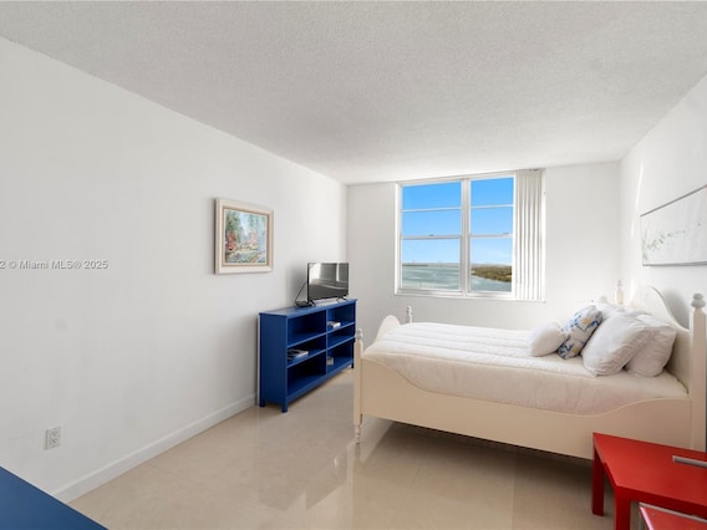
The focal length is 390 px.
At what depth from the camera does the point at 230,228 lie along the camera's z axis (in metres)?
3.24

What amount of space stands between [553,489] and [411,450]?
899mm

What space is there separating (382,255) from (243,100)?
305 centimetres

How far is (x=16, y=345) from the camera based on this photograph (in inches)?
75.5

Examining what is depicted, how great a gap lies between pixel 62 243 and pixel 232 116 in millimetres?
1415

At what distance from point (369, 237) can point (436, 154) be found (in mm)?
1737

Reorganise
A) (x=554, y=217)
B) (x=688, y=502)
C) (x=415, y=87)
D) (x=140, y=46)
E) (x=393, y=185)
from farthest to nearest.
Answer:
1. (x=393, y=185)
2. (x=554, y=217)
3. (x=415, y=87)
4. (x=140, y=46)
5. (x=688, y=502)

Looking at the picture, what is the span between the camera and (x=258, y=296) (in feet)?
11.9

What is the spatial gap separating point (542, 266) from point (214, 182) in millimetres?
3577

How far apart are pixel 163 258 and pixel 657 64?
3214 millimetres

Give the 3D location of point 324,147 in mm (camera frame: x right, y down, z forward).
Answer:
(-277, -1099, 3593)

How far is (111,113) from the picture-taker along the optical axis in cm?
234

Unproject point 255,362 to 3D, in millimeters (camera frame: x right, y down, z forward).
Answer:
(-922, 919, 3601)

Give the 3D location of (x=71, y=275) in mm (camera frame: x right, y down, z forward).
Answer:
(-1597, 60, 2145)

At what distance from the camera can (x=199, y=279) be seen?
2984 mm

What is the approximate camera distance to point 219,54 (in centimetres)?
200

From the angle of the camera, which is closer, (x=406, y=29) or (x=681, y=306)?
(x=406, y=29)

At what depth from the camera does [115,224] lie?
237 cm

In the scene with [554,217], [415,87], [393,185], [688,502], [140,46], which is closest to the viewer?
[688,502]

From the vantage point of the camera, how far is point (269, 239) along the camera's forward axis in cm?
375

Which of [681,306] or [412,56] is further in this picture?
[681,306]

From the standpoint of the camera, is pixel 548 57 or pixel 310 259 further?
pixel 310 259

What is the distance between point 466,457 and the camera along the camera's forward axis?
270 centimetres
